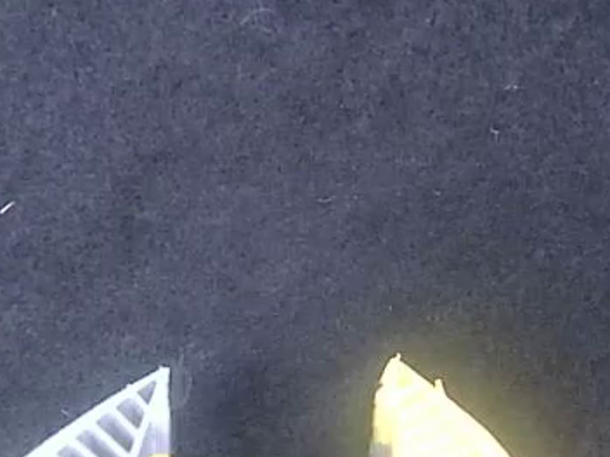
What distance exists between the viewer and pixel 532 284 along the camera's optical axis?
6.63 inches

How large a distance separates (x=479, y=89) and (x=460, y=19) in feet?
0.05

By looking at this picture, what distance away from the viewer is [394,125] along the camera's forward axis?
0.527 ft

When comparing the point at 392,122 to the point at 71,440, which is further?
the point at 392,122

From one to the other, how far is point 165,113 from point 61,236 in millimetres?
30

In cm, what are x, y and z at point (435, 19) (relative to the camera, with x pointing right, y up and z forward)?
(2.6, 4.2, 16.3)

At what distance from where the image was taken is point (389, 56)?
16.1 cm

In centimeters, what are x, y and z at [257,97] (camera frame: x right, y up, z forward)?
(-0.9, 2.5, 15.4)

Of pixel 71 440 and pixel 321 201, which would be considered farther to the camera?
pixel 321 201

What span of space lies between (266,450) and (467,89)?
0.08 metres

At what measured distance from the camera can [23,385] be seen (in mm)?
142

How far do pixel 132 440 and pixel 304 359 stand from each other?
2.17 inches

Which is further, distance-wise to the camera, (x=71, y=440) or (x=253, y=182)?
(x=253, y=182)

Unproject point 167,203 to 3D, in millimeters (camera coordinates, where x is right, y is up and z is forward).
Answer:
(-26, 5, 149)

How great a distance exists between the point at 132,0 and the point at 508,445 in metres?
0.12

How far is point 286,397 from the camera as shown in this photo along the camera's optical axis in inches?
6.07

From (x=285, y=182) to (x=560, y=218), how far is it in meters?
0.06

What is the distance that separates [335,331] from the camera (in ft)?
0.52

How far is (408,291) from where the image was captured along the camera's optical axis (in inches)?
6.35

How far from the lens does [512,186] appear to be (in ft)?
0.55

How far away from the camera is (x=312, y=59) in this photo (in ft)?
0.51
